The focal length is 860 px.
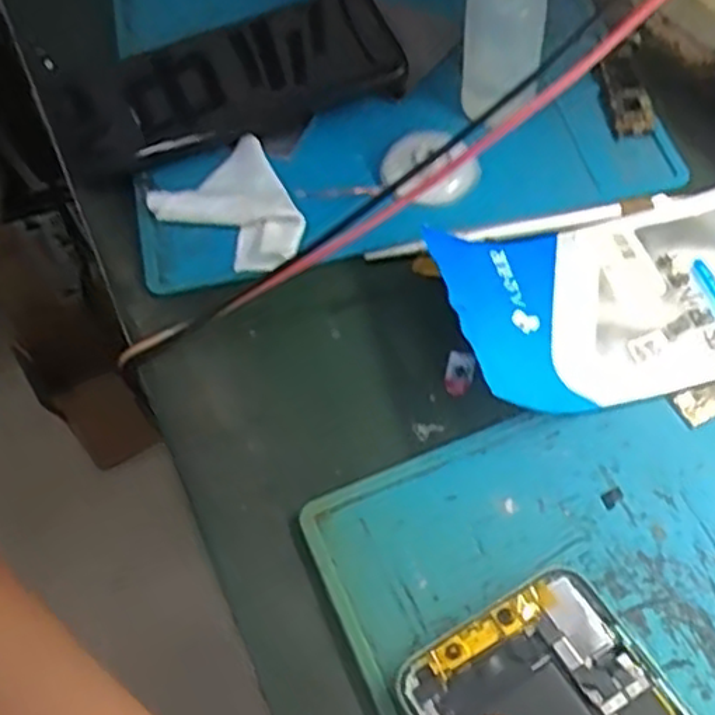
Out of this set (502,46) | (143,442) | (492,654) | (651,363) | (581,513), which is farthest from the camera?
(143,442)

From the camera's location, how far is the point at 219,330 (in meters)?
0.362

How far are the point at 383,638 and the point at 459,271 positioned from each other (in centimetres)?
14.6

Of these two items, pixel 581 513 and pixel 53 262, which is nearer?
pixel 581 513

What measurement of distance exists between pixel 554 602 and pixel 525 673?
0.025m

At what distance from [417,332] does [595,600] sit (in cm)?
13.0

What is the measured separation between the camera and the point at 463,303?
13.02 inches

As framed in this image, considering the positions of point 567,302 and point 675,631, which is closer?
point 675,631

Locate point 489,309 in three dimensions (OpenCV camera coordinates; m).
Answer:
(0.052, -0.019, 0.340)

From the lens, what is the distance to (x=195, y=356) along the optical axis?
357mm

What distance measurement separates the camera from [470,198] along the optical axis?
39.7 cm

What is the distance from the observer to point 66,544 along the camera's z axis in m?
1.263

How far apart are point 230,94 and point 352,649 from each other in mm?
349

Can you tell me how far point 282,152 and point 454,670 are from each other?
25.5cm

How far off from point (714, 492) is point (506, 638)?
3.75 inches

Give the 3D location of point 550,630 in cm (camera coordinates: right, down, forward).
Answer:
(6.3, 8.9, 27.8)

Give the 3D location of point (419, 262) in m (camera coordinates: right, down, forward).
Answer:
(0.027, -0.041, 0.375)

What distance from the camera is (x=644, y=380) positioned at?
0.335 m

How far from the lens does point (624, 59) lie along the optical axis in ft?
1.413

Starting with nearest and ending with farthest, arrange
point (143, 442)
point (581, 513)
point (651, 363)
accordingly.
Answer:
point (581, 513) < point (651, 363) < point (143, 442)

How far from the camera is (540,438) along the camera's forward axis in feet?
1.060

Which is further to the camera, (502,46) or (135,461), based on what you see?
(135,461)

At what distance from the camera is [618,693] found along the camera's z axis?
26.5 centimetres
